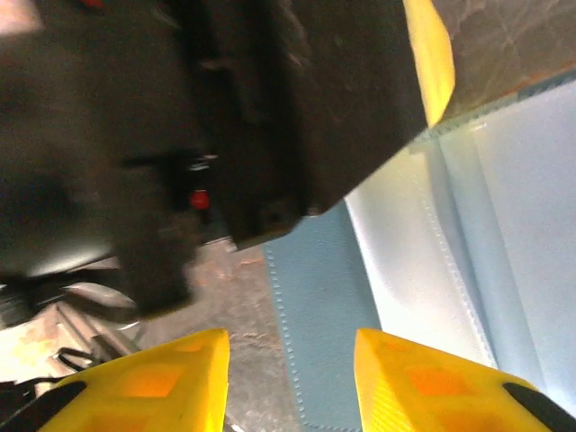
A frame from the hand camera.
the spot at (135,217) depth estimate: 4.8 cm.
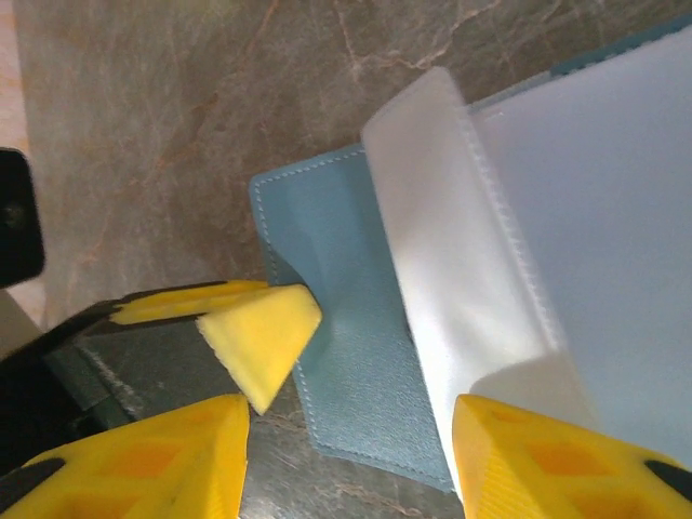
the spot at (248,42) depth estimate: 16.9 cm.
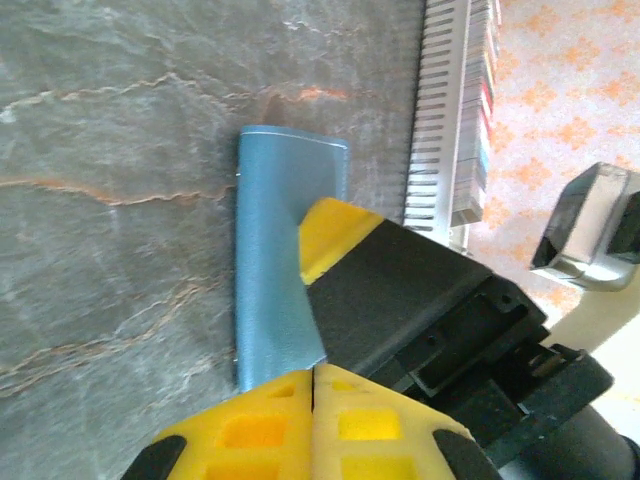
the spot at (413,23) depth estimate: 33.1 cm.
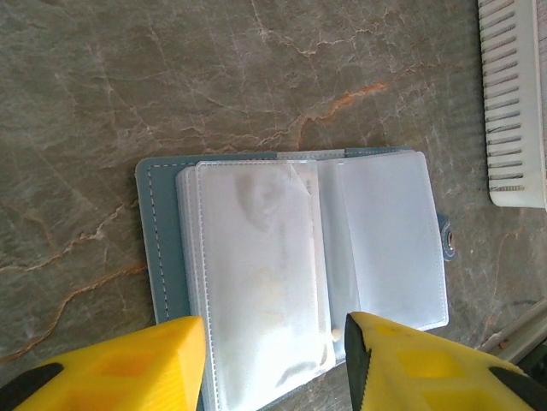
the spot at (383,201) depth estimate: 16.8 cm.
